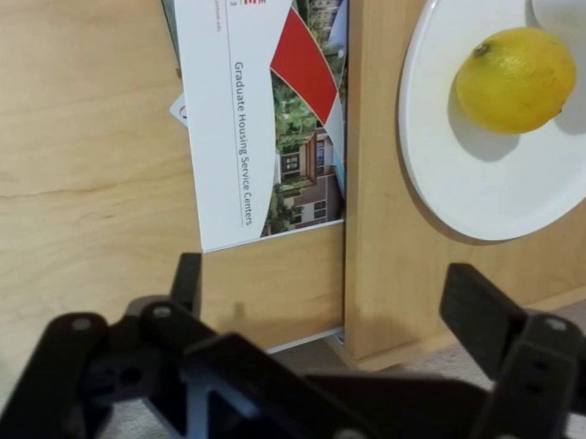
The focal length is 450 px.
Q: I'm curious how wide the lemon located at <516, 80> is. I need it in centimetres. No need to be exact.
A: I'd say 7 centimetres.
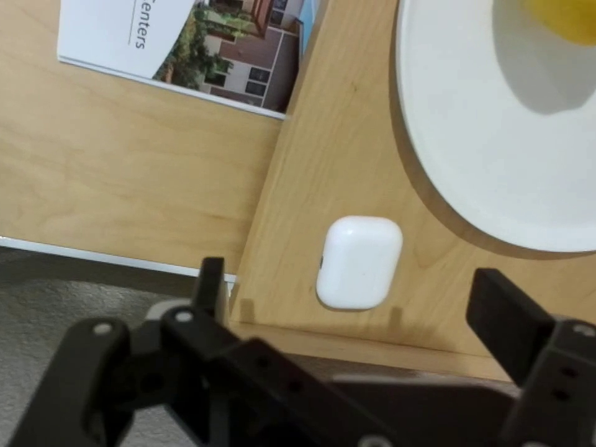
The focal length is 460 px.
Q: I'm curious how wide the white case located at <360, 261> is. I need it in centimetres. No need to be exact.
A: I'd say 4 centimetres.
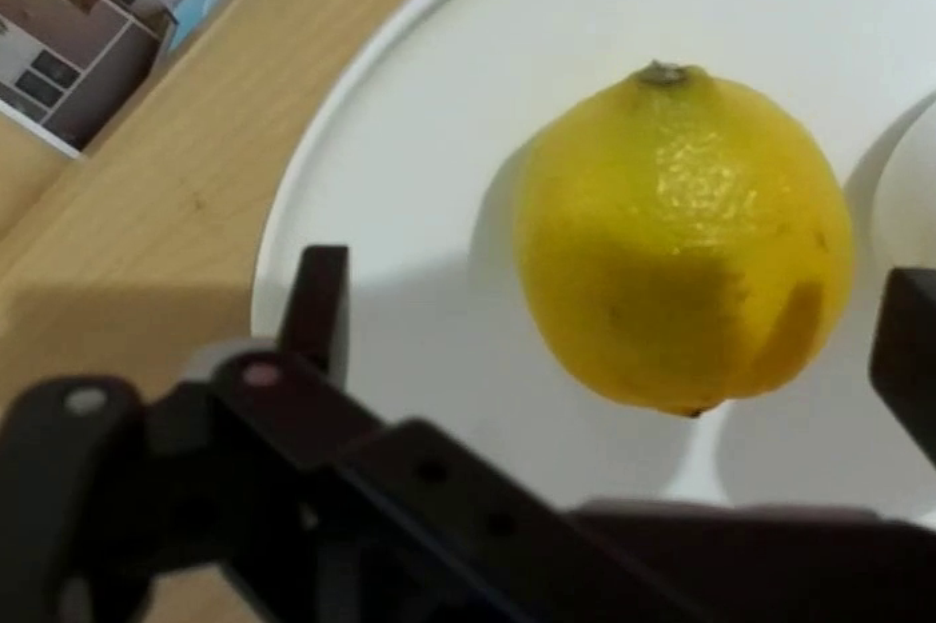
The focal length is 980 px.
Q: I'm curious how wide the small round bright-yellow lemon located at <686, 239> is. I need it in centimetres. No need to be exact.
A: I'd say 7 centimetres.
